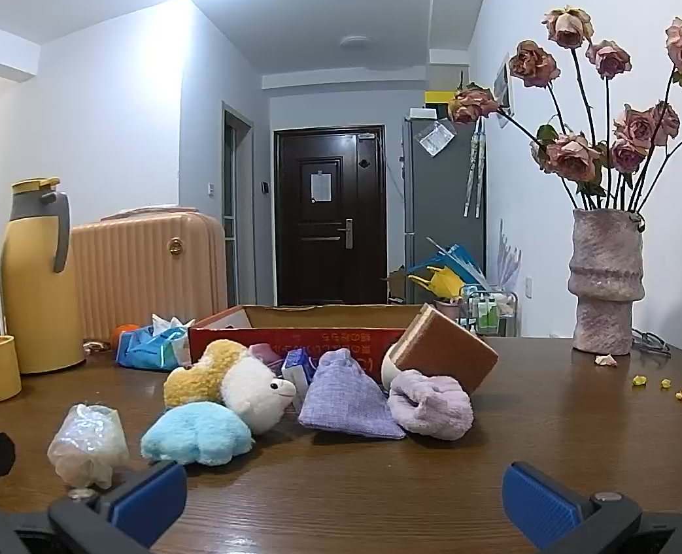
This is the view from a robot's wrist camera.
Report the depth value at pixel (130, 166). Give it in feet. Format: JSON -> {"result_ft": 10.0}
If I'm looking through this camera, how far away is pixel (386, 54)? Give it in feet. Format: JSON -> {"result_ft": 14.0}
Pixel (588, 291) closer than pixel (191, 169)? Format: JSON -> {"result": true}
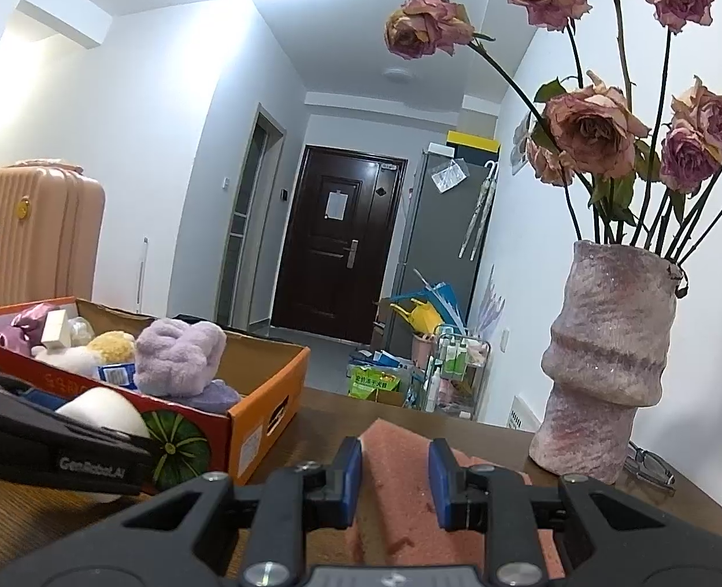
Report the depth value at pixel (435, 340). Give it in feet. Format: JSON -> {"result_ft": 6.7}
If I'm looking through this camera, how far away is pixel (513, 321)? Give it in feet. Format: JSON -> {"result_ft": 5.4}
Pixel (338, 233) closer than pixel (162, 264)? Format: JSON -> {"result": false}
